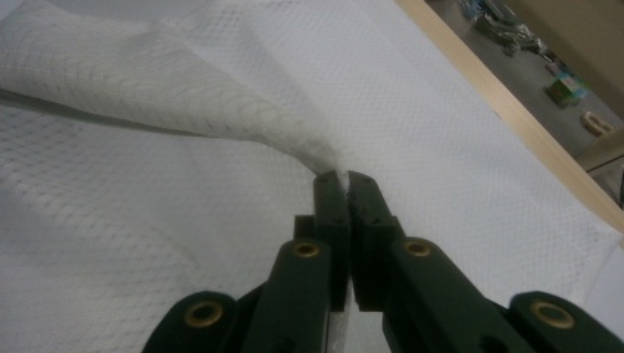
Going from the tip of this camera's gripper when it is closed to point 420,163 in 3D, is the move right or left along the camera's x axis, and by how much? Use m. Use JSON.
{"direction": "right", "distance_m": 0.084}

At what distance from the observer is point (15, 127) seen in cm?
18.0

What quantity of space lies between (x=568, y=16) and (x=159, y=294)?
172.7cm

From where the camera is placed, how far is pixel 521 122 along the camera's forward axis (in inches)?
15.50

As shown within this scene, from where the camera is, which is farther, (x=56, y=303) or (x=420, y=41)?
(x=420, y=41)

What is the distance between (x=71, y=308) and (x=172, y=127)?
107mm

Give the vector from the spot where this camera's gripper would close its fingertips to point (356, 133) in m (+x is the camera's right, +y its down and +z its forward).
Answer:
(0.029, -0.042, 0.152)

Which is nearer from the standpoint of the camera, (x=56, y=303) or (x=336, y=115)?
(x=56, y=303)

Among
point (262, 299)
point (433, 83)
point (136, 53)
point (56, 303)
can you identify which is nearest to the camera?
point (262, 299)

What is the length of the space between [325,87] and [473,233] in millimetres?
172

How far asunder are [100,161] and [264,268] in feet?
0.377

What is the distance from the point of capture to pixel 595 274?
0.929ft

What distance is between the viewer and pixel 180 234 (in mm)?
184

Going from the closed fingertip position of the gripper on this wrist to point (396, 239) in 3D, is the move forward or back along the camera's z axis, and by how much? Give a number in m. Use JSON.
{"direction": "back", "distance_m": 0.040}

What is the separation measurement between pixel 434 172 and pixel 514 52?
7.102ft

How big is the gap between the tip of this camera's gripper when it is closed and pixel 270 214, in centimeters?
9.7

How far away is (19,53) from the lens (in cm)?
17.6

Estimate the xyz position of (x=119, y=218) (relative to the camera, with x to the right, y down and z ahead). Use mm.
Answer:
(-106, 23, 175)

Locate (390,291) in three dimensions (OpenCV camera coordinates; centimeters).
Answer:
(1.7, 2.5, 7.0)

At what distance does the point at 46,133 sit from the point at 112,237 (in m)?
0.077

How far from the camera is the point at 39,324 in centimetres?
14.7

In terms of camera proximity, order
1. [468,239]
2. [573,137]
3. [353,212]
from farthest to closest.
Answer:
[573,137] > [468,239] > [353,212]

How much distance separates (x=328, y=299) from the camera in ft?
0.198

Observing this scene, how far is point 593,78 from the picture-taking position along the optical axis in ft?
4.381

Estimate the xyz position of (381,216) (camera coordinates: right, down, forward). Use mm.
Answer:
(18, 10, 80)

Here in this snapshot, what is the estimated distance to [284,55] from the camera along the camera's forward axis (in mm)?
274

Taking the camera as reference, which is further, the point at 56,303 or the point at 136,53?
the point at 136,53
